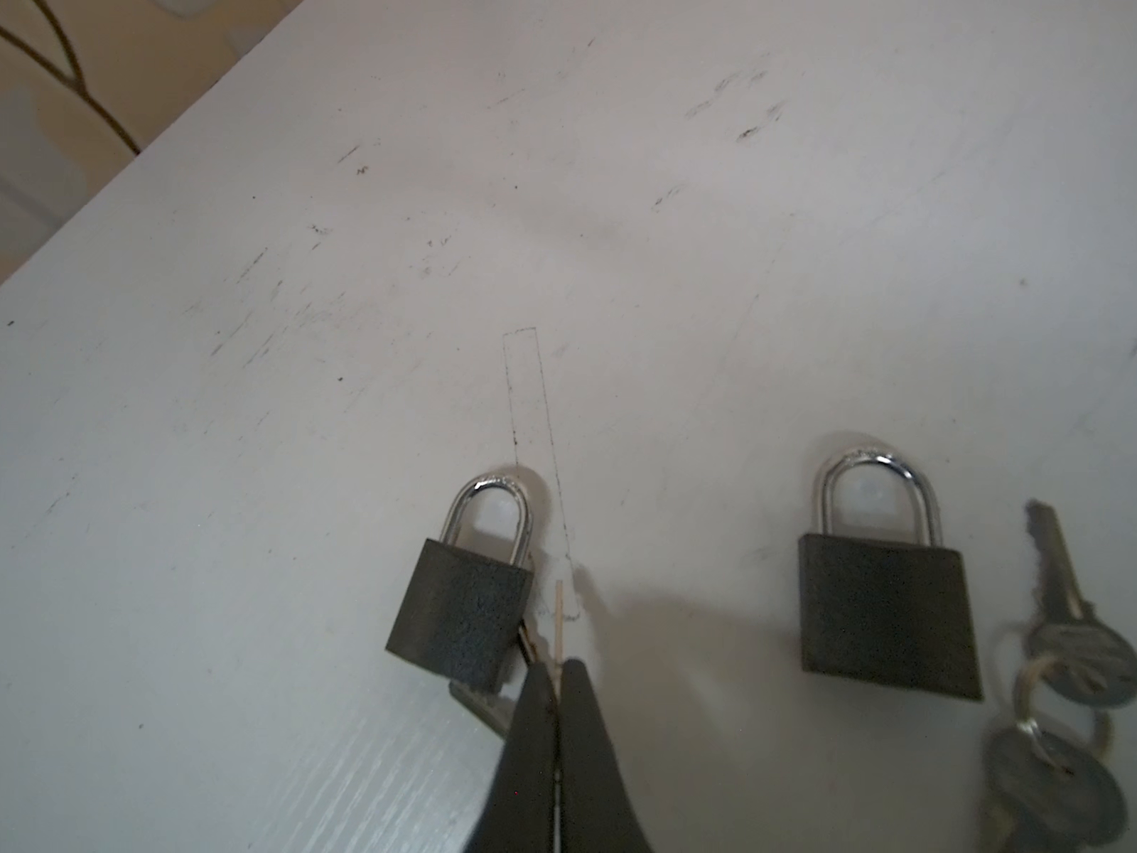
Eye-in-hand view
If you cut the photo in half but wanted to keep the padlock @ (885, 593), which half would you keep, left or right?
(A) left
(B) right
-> (B) right
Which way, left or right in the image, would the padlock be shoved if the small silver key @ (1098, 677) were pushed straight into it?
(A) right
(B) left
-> (B) left
